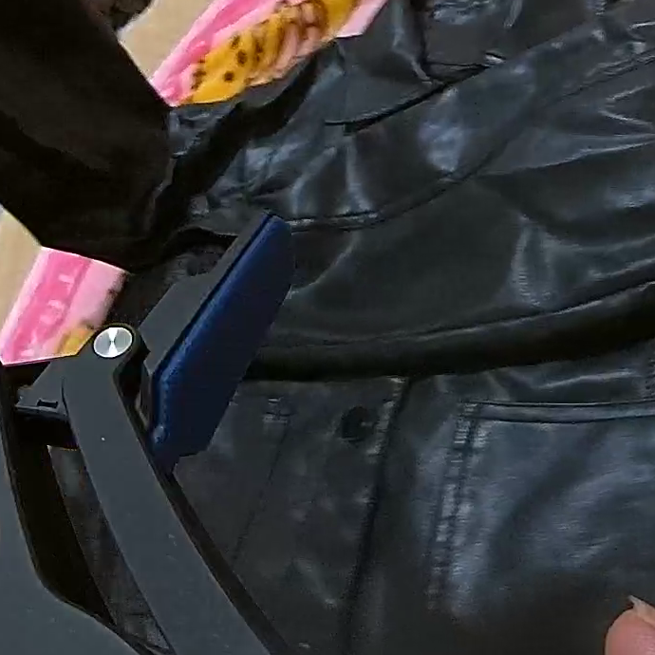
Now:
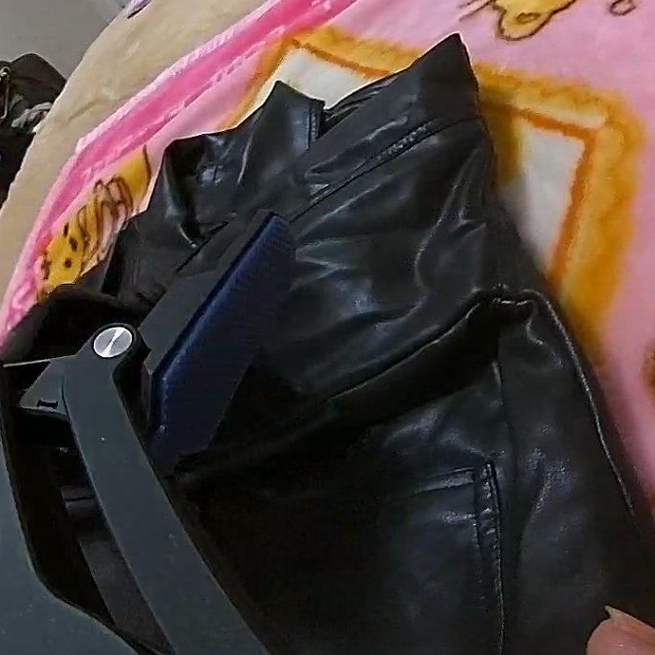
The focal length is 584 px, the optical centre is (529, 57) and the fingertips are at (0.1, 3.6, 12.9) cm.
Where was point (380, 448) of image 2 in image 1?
out of view
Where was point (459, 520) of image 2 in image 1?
out of view
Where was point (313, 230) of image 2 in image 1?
[641, 91]
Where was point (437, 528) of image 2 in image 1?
out of view
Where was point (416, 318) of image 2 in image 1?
out of view
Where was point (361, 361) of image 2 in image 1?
out of view
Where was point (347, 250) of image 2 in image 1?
out of view
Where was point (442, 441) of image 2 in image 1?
out of view
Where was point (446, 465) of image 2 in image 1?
out of view
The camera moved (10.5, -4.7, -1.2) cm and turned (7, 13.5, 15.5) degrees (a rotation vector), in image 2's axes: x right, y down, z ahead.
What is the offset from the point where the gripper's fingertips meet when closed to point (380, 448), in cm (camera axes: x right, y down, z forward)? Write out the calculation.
In image 1: out of view, so can't triangulate
Depth by eye ≈ 19.5 cm
Right of the camera ≈ -6.2 cm
Down from the camera ≈ 16.1 cm
Offset = (right, down, depth) − fingertips = (-6.2, 16.1, 19.5) − (0.1, 3.6, 12.9) = (-6.3, 12.5, 6.6) cm
Between the fingers? no
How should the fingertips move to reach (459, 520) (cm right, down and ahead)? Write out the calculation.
In image 1: out of view, so can't triangulate
Depth by eye ≈ 15.4 cm
Right of the camera ≈ -2.4 cm
Down from the camera ≈ 16.1 cm
Offset = (right, down, depth) − fingertips = (-2.4, 16.1, 15.4) − (0.1, 3.6, 12.9) = (-2.5, 12.5, 2.5) cm
Between the fingers? no
